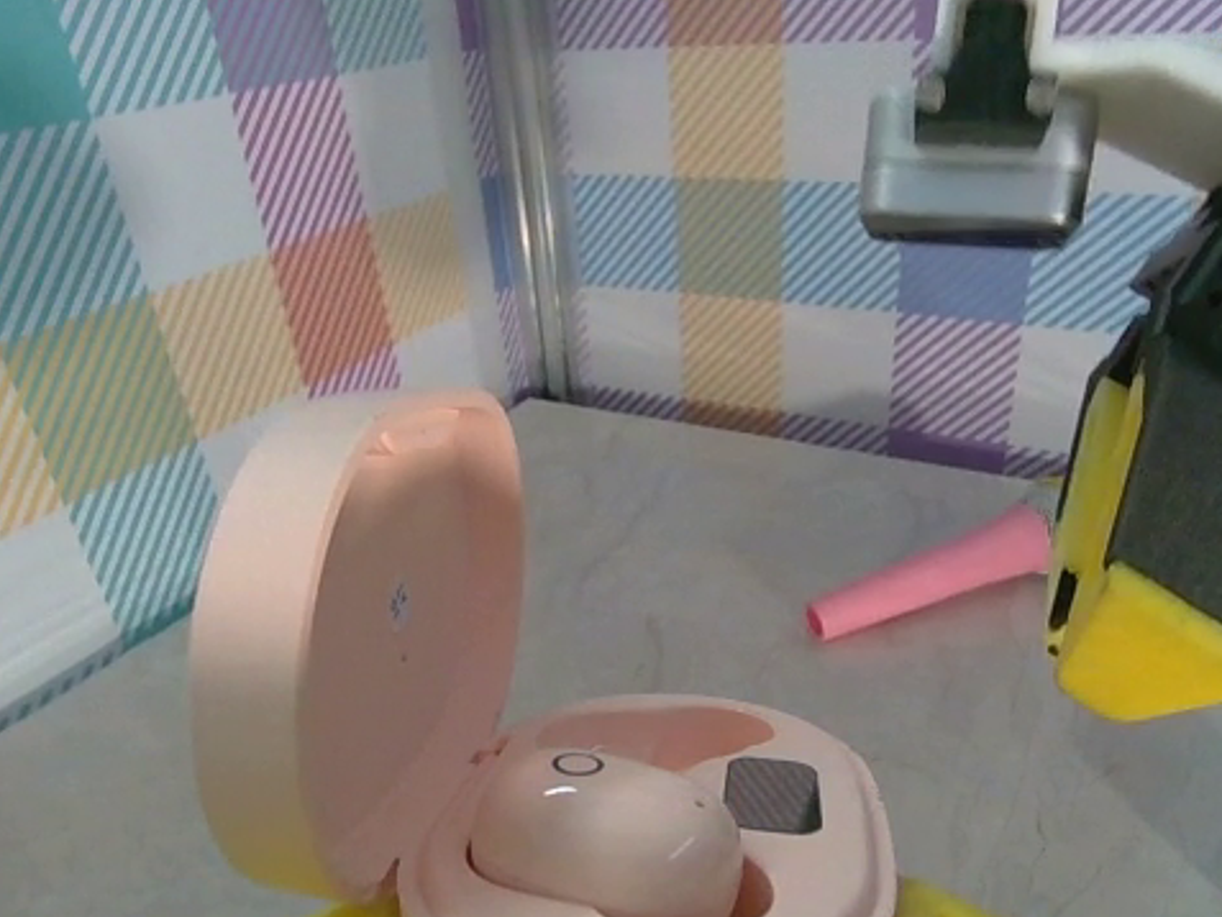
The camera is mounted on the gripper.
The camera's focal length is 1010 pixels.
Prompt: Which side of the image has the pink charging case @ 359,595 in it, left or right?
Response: left

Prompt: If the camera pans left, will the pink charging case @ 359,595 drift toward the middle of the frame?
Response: yes

